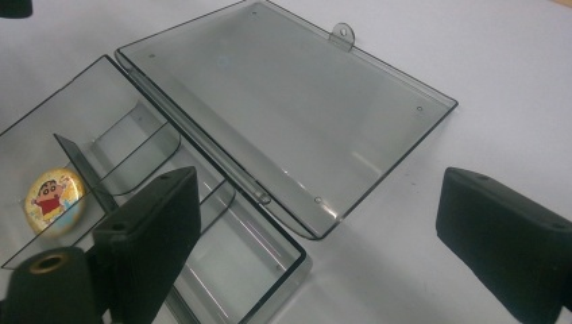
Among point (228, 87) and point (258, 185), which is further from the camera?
point (228, 87)

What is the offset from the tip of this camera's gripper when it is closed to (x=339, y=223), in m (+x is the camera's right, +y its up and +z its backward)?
(0.020, -0.027, -0.049)

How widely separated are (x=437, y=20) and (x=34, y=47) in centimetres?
36.1

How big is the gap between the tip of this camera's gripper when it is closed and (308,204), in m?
0.059

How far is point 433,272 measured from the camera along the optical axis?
0.143 metres

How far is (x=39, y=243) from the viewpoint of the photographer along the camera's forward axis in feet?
0.603

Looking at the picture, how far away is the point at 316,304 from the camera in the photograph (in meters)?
0.146

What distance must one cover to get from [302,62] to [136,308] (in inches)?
7.45

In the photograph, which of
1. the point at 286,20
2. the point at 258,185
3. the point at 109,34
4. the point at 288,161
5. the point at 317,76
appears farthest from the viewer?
the point at 109,34

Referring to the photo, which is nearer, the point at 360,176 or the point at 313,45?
the point at 360,176

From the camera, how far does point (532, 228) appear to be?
0.062m

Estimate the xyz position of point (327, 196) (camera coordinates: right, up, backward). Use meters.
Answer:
(0.024, -0.020, -0.168)

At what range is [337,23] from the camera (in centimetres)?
22.3

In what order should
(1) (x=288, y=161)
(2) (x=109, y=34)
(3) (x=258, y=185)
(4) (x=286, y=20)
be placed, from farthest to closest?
(2) (x=109, y=34), (4) (x=286, y=20), (1) (x=288, y=161), (3) (x=258, y=185)

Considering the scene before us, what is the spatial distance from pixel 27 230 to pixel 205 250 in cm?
13.2

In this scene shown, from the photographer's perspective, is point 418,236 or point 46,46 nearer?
point 418,236

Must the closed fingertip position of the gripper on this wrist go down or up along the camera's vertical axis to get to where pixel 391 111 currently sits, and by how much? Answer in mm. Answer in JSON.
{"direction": "up", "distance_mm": 38}

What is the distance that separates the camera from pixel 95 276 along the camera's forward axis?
2.25 inches

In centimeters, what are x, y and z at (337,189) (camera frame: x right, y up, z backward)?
(3.0, -1.6, -16.9)

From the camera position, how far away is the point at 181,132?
0.494 ft

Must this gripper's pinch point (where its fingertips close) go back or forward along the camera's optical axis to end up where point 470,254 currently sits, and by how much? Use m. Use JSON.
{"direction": "back", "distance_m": 0.035}

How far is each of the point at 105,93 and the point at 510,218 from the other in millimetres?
231

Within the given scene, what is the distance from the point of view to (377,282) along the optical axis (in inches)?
5.73

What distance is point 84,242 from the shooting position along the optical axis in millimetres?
181

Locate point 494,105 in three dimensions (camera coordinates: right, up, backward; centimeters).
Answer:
(12.4, 3.3, -17.3)

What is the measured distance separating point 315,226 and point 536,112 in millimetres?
142
